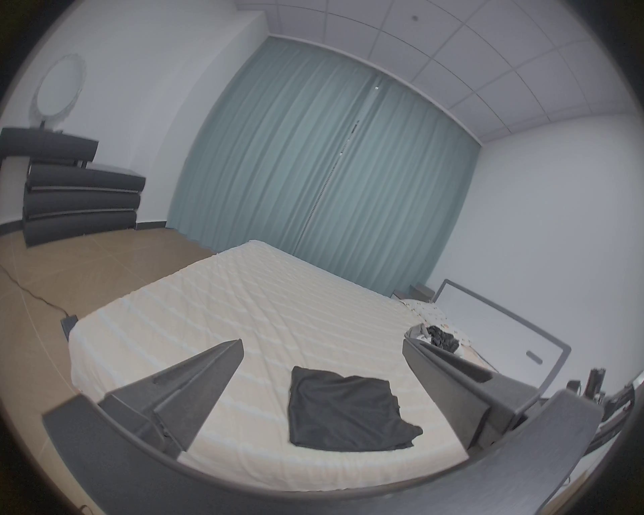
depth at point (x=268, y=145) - 1.61 m
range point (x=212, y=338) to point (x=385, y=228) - 1.89 m
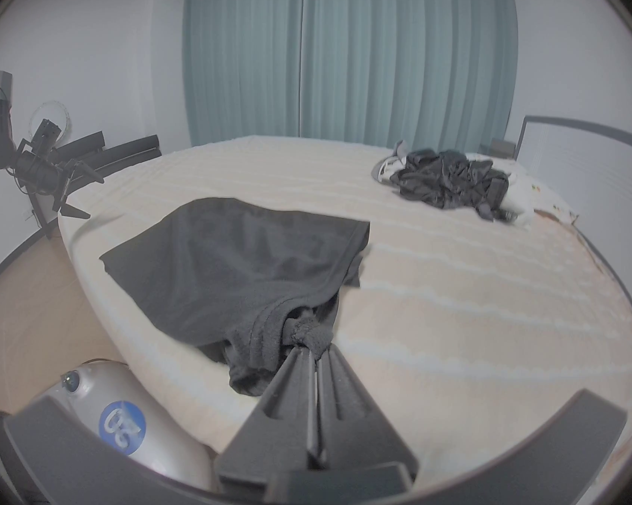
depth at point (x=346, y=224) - 0.24 m
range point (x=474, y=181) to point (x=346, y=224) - 0.42 m
